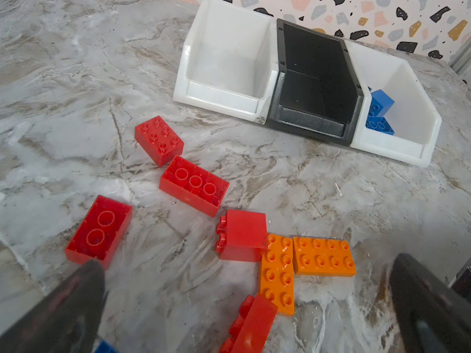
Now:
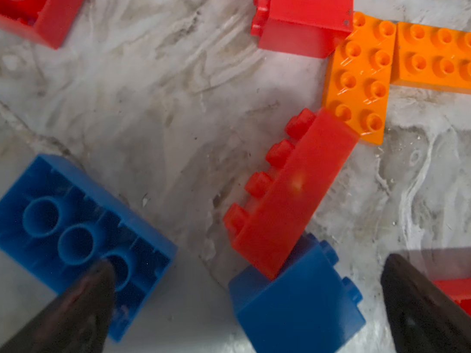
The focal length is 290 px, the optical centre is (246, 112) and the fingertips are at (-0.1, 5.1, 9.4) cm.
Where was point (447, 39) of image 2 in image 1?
[319, 245]
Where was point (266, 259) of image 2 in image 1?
out of view
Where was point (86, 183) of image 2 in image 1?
out of view
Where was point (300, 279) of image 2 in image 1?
out of view
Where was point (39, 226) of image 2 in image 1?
out of view
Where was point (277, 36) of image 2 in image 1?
[231, 252]
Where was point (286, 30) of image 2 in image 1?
[235, 250]
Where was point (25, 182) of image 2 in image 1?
out of view
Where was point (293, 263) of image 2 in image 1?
out of view
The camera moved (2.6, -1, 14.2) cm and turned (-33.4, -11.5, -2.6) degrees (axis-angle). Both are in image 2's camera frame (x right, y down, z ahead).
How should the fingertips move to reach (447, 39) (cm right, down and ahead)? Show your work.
In image 1: (319, 245)
Lens distortion: small
Corrected for the turn = (319, 245) rotated by (33.4, 11.5, 2.6) degrees = (375, 74)
Parallax in x = 375 - 447 = -72 px
Pixels from centre = 375 - 246 = 129 px
Depth = (focal length · move right - pixels from centre · move ahead) / parallax = (290 · 2.6 - 129 · 14.2) / (-72) = (754 - 1831.8) / (-72) = -1077.8 / (-72) = 15.0 cm
Right of the camera ≈ 10.5 cm
Down from the camera ≈ -3.5 cm
Offset = (right, down, depth) - fingertips = (10.5, -3.5, 15.0) - (-0.1, 5.1, 9.4) = (10.6, -8.6, 5.6) cm
Between the fingers? no
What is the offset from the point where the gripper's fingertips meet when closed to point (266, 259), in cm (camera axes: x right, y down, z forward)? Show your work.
In image 1: out of view, so can't triangulate
Depth by eye ≈ 10.6 cm
Right of the camera ≈ 0.7 cm
Down from the camera ≈ 5.0 cm
Offset = (right, down, depth) - fingertips = (0.7, 5.0, 10.6) - (-0.1, 5.1, 9.4) = (0.8, -0.1, 1.2) cm
Between the fingers? maybe
